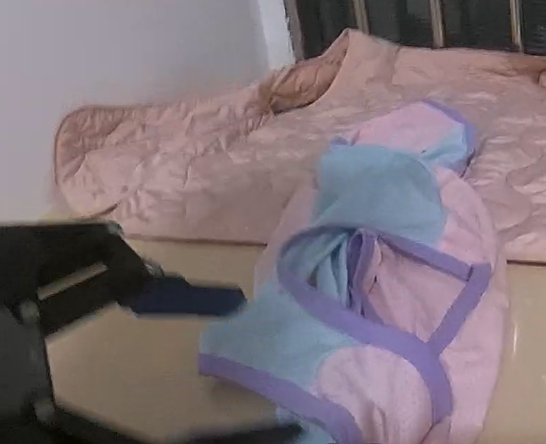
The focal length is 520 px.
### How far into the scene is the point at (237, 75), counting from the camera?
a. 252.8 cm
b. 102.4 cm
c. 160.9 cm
b

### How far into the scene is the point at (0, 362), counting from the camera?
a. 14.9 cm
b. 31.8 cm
a

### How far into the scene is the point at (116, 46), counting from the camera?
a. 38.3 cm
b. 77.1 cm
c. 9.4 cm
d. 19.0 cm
b

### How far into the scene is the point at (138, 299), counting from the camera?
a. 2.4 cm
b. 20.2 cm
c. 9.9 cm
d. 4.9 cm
b

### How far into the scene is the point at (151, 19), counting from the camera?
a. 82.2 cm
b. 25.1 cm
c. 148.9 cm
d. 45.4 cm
a

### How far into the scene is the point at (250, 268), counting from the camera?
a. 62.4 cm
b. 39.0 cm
b

